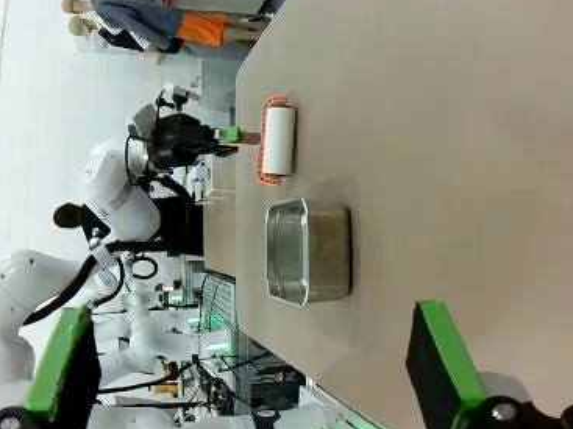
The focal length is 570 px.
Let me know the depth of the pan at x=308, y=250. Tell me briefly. Somewhere near 0.60 m.
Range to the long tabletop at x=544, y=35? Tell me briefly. Estimated at 0.32 m.
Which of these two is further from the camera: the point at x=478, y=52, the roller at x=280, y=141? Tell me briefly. The roller at x=280, y=141, by depth.
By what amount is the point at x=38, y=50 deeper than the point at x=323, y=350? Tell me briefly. 4.05 m behind.
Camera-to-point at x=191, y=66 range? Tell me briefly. 5.29 m or so.
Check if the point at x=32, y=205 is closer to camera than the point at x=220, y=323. no
